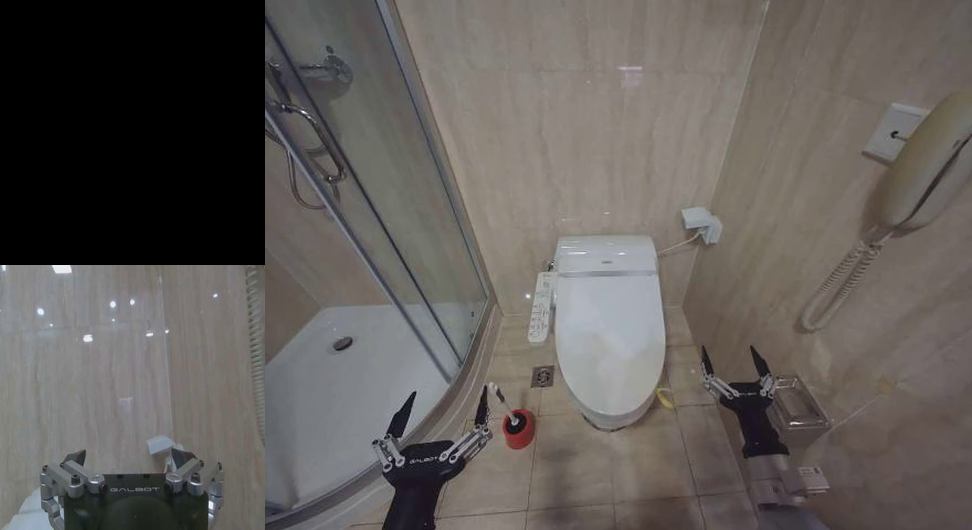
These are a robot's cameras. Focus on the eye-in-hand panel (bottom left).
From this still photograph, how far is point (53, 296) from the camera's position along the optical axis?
72.9 centimetres

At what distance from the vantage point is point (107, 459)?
2.335 ft

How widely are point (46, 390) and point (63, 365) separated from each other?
0.342 feet

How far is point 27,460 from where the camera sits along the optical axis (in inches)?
27.05

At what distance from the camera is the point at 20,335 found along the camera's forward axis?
0.711 metres

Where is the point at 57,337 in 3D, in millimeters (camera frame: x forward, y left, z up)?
(721, 309, 184)

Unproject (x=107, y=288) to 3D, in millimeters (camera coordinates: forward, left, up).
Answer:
(744, 105, 343)

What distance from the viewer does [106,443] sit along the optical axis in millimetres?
714

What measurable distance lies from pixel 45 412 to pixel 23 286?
41.4 centimetres

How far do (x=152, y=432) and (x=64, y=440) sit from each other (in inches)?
14.01

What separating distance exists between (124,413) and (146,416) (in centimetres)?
9.0

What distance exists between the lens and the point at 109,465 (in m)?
0.716

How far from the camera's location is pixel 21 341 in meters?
0.711

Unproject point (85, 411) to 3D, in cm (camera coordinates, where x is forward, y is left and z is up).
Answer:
(71.5, 19.1, -4.2)

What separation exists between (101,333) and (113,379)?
0.488ft

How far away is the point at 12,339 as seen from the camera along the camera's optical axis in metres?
0.709

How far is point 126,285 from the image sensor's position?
748 millimetres

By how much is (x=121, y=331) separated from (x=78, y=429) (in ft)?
1.147
